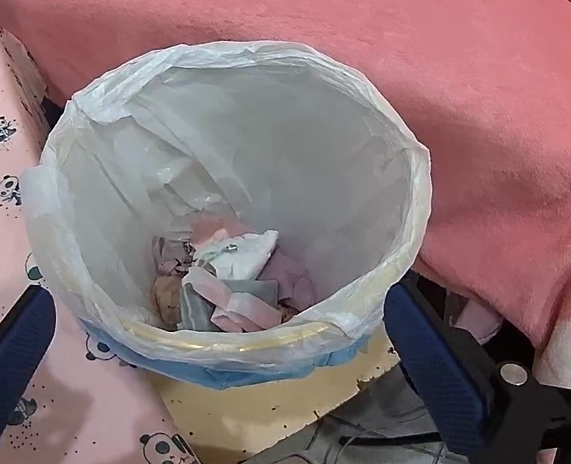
Prompt: Point (65, 0) is further than point (379, 59) by how much?
Response: 7.3 cm

Prompt: Tell me: point (45, 327) or the trash bin located at (406, 157), which is nearer the camera?
Response: point (45, 327)

Prompt: What's the distance to point (180, 206) from the camera position?
Response: 40.9 cm

